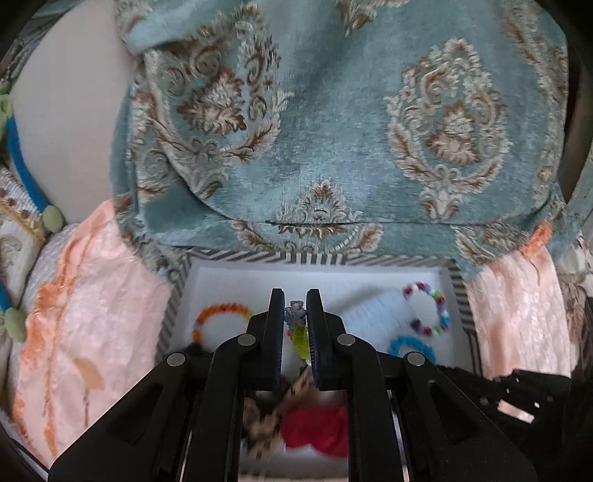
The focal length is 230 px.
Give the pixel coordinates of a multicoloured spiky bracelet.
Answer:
[301, 336]

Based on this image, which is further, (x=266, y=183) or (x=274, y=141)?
(x=266, y=183)

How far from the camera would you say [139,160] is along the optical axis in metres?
0.215

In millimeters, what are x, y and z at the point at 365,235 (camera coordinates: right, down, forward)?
(89, -9, 276)

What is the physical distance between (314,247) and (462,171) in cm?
23.3

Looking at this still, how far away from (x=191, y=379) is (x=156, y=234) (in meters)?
0.256

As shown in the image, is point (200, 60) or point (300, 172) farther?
point (300, 172)

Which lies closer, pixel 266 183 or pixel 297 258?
pixel 297 258

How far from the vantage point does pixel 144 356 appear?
0.192 m

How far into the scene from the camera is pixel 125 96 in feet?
0.594

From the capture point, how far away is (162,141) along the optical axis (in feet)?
0.666

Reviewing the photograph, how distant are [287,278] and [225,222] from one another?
109 millimetres

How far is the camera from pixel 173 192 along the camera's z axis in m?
0.256

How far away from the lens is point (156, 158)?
219 millimetres

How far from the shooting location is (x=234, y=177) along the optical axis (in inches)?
10.74

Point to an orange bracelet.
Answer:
(222,315)

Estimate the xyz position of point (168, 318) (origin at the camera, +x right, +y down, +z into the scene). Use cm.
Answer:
(-12.8, 7.7, 20.0)

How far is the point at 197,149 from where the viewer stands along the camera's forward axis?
0.760 ft

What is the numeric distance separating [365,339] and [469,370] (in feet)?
0.463
